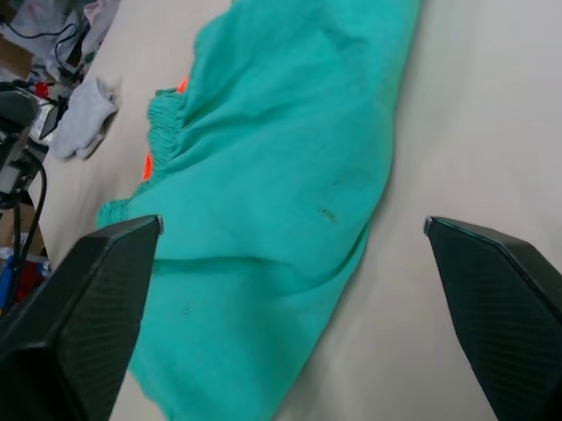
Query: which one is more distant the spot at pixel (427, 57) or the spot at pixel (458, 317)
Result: the spot at pixel (427, 57)
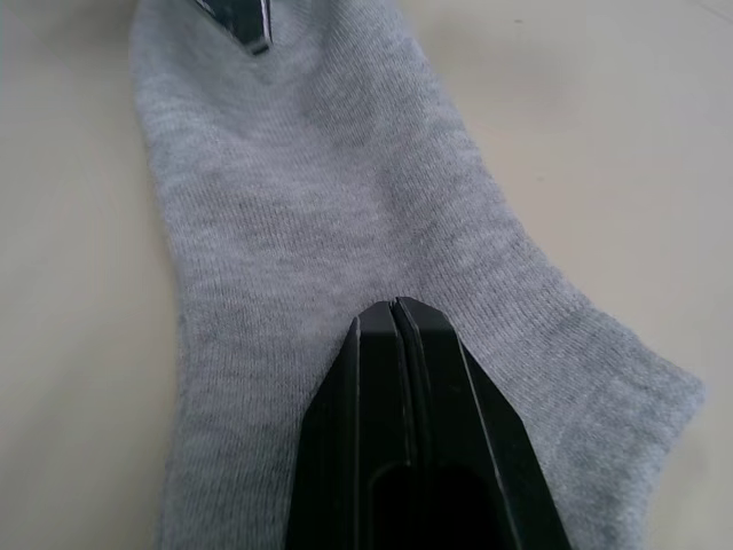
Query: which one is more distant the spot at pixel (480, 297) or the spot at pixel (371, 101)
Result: the spot at pixel (371, 101)
